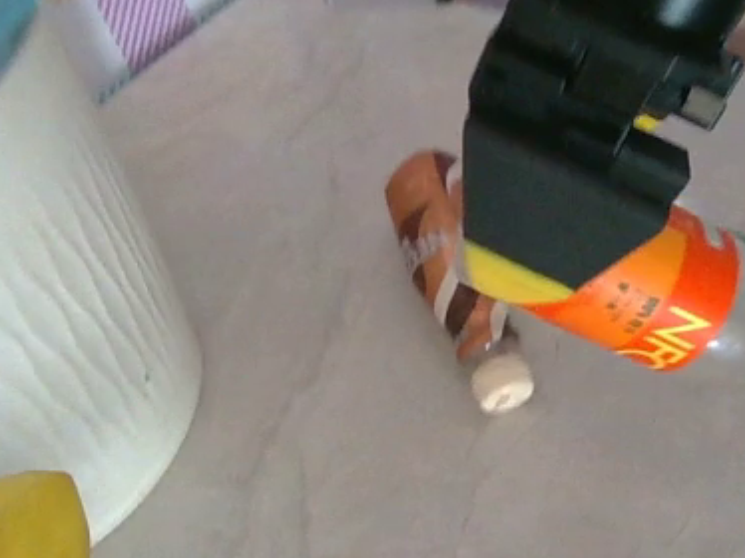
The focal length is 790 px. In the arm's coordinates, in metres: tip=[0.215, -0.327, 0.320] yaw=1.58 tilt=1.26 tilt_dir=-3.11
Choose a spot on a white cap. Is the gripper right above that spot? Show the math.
White cap: pixel (500, 379)
Spot straight below the gripper: below the picture
Error right in the picture ≈ -0.002 m
Error up in the picture ≈ 0.201 m
Picture right, in the arm's axes = (cos(yaw), sin(yaw)) = (cos(1.58), sin(1.58)) = (-0.009, 1.000)
Picture up, in the arm's axes = (-sin(yaw), cos(yaw)) = (-1.000, -0.009)
Move = error right × picture right + error up × picture up = -0.002 × (-0.009, 1.000) + 0.201 × (-1.000, -0.009) = (-0.201, -0.004) m
Goal = tip + move = (0.215, -0.327) + (-0.201, -0.004) = (0.014, -0.331) m
Length of the move = √((-0.201)² + (-0.004)²) = 0.201 m
Lined up (within 0.02 m)? 0.201 ≥ 0.02, so no
